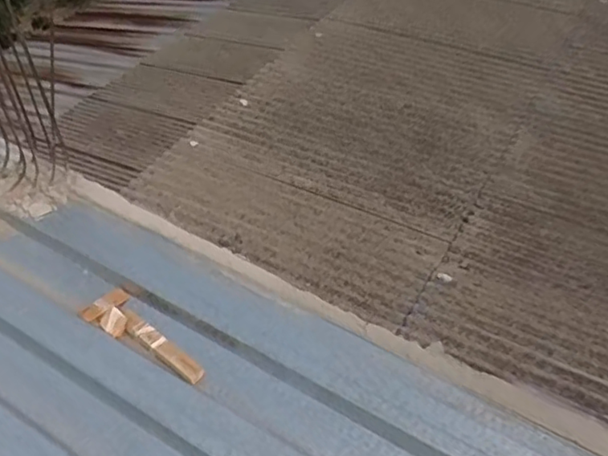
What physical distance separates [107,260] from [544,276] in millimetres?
1897

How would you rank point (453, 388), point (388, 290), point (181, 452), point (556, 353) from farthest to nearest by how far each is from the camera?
point (388, 290) → point (556, 353) → point (453, 388) → point (181, 452)

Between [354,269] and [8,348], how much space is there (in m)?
1.55

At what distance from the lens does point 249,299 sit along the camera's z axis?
1.93 m

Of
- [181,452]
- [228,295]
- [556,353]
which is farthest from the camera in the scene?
[556,353]

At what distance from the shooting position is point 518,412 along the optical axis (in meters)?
1.70

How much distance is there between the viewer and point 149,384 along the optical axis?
1.67 m

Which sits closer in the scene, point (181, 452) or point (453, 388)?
point (181, 452)

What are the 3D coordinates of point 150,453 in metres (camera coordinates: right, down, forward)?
(-0.402, 0.593, 1.559)

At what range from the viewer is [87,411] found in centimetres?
163.6

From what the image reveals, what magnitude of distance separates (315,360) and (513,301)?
1.26 meters

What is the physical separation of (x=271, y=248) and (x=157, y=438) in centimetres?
148.6

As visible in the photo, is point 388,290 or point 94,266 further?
point 388,290

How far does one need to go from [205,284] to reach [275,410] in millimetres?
504

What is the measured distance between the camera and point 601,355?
8.008 feet

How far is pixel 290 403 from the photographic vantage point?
1670 millimetres

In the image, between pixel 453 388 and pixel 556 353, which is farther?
pixel 556 353

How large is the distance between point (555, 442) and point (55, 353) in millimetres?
1430

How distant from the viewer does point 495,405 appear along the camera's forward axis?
5.596 ft

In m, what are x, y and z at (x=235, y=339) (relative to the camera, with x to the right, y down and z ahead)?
(-0.204, 0.334, 1.788)

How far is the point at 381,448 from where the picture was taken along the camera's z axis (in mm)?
1581

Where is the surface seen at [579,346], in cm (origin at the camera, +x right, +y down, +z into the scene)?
(109.0, 47.0, 245.7)

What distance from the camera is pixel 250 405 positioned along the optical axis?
1.67m
